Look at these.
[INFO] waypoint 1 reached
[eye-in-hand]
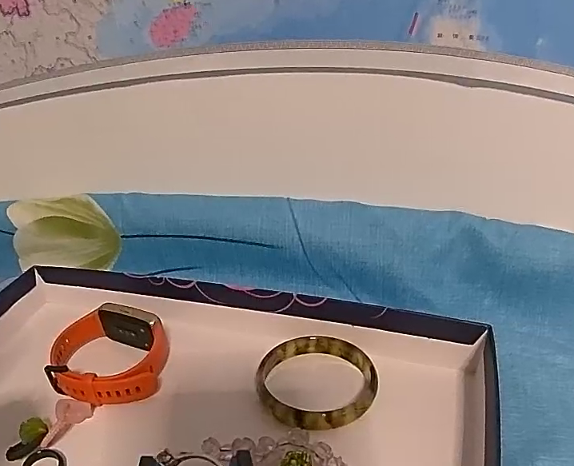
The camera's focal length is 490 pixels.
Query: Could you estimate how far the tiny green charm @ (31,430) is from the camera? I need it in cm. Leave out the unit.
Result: 19.7
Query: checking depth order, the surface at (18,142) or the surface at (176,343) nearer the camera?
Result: surface at (176,343)
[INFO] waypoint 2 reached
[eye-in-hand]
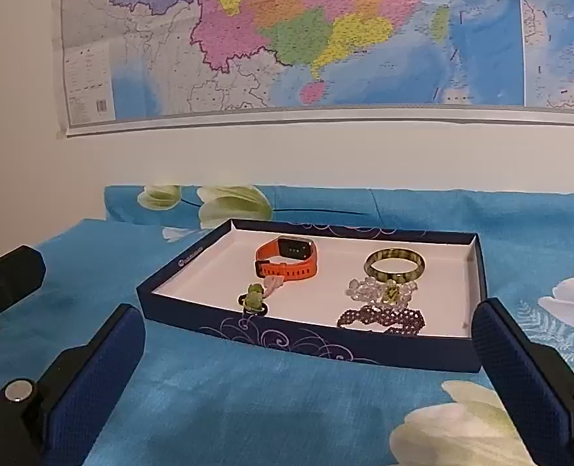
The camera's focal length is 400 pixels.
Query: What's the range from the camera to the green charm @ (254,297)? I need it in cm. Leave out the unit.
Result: 36.0
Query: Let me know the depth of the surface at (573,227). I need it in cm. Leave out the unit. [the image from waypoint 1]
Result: 30.9
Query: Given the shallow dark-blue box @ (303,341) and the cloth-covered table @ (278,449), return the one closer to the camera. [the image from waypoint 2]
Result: cloth-covered table
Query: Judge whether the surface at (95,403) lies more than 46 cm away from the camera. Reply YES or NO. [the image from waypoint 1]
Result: NO
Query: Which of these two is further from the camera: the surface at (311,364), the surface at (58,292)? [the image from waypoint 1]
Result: surface at (58,292)
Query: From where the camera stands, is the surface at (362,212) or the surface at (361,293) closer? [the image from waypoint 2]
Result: surface at (361,293)
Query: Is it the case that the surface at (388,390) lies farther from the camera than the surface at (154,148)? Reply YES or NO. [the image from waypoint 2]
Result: NO
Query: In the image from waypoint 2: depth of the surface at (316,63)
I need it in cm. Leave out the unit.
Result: 49.0
